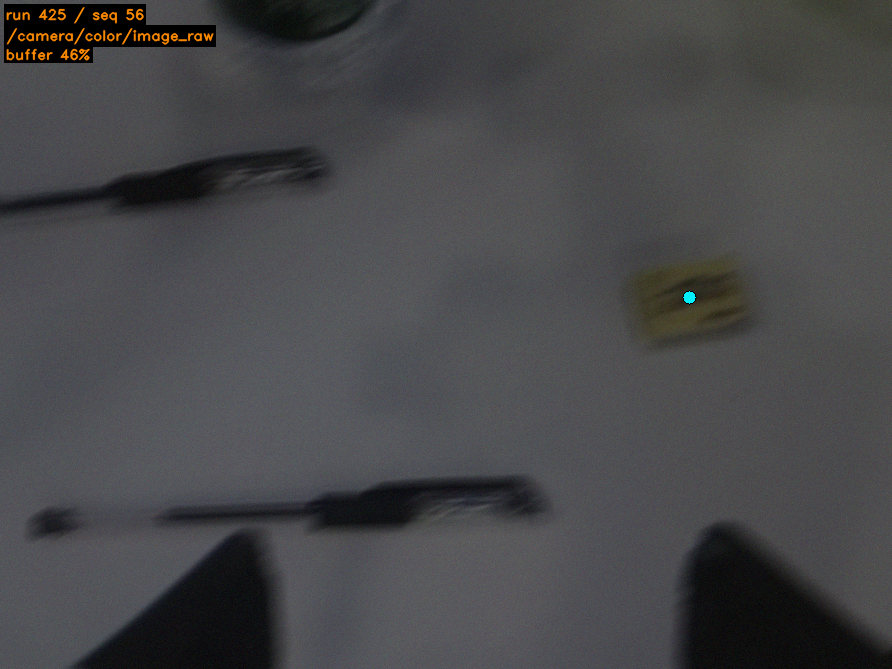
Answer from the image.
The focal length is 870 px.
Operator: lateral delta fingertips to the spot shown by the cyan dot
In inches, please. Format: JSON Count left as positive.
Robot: {"left_in": -2.7}
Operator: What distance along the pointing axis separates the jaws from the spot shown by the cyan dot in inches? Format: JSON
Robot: {"result_in": 6.1}
